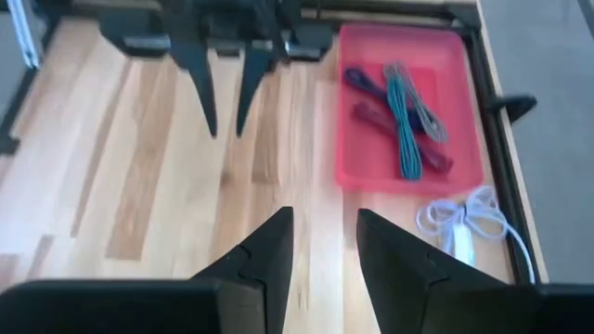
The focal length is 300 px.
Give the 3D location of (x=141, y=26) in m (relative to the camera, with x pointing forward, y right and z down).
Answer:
(0.243, -0.126, -0.115)

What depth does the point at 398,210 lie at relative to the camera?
1.375ft

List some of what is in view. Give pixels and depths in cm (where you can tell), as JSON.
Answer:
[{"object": "white cord", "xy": [465, 218]}, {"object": "pink bin", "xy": [457, 93], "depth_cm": 45.8}]

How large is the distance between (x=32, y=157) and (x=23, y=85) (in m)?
0.131

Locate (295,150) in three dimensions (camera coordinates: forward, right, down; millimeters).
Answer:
(448, -3, -27)

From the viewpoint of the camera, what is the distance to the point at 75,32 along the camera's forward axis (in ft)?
1.695

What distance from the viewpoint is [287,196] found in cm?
42.2

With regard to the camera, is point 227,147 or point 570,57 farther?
point 570,57

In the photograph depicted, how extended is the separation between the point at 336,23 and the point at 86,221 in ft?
1.620

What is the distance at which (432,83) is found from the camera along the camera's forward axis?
50.1 centimetres

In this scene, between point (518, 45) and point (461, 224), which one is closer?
point (461, 224)

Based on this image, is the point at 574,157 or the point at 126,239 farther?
the point at 574,157

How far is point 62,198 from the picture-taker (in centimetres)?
41.0

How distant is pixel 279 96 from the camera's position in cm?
48.3

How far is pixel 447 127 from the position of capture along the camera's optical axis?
1.529ft

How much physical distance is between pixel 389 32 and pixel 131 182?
0.452 m

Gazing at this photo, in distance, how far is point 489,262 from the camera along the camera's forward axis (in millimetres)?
397

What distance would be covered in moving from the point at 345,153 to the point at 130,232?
12.37 inches
